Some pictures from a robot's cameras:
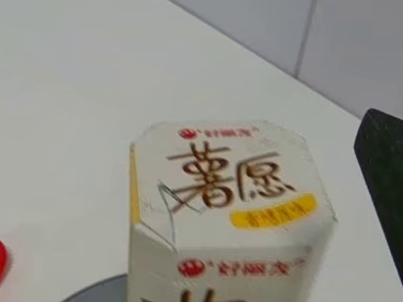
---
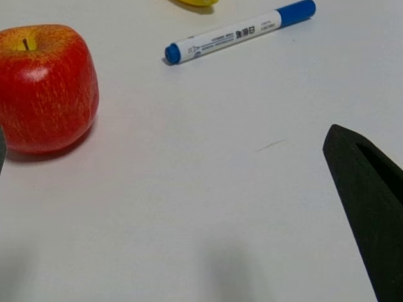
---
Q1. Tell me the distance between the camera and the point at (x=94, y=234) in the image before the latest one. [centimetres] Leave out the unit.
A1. 46.9

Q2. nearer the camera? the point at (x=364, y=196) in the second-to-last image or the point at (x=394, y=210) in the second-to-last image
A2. point at (x=394, y=210) in the second-to-last image

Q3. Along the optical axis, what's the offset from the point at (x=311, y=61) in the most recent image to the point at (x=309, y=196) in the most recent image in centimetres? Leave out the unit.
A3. -10.2

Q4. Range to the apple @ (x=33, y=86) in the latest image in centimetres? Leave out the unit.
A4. 21.2

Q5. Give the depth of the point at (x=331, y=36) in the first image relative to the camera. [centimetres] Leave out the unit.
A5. 59.7

